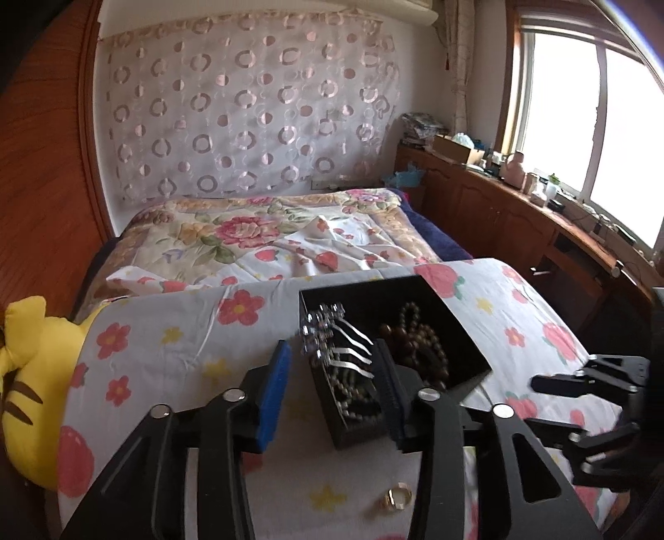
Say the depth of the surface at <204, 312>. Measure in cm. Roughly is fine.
26 cm
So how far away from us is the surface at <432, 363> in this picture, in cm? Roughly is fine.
20 cm
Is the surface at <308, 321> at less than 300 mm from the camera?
yes
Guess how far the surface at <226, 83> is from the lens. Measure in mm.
1249 mm
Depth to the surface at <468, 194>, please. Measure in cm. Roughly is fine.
139 cm
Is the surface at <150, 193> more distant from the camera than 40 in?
yes
